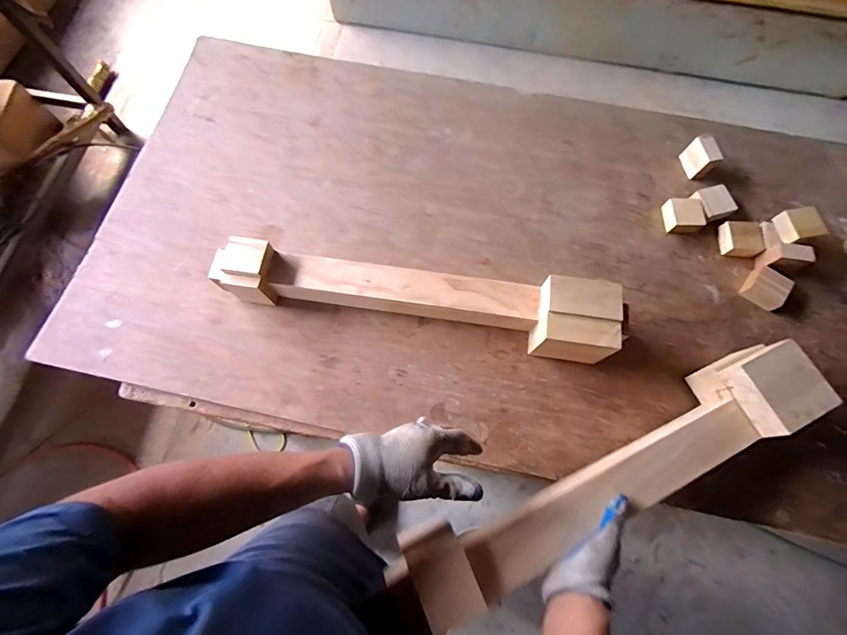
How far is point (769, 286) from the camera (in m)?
0.721
